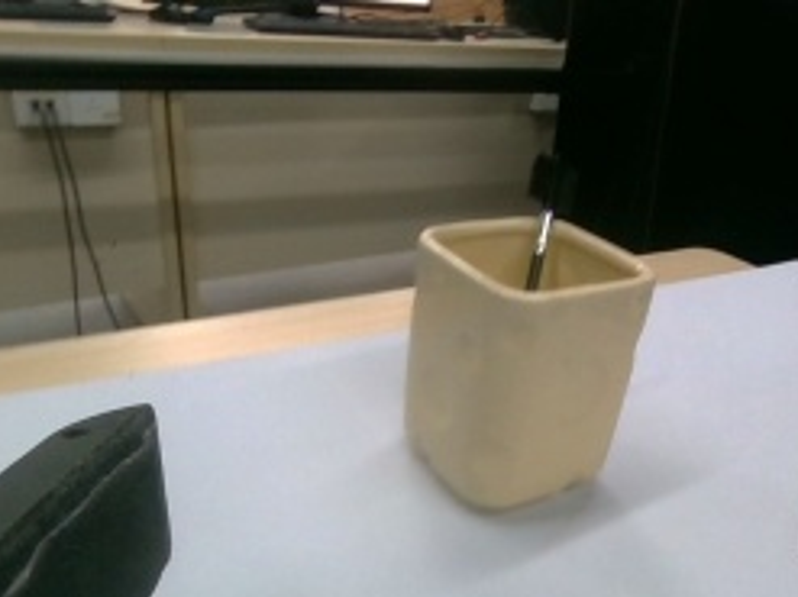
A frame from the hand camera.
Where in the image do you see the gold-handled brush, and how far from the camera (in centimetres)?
not in frame

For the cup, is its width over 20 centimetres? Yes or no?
no

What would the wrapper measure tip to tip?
not found

